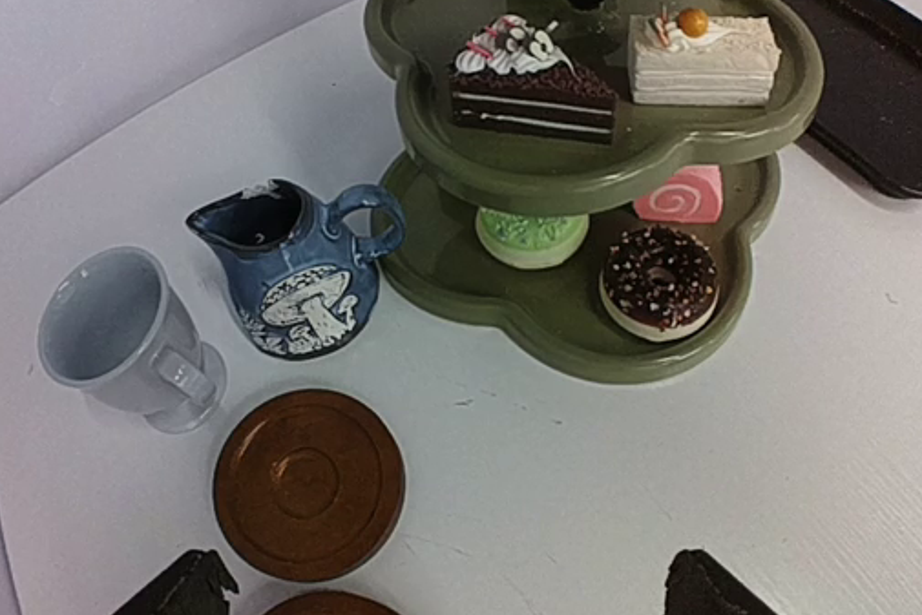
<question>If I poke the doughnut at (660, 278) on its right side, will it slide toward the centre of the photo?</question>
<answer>Yes.</answer>
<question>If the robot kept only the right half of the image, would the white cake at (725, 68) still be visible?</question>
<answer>Yes.</answer>
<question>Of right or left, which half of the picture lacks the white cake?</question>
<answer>Left.</answer>
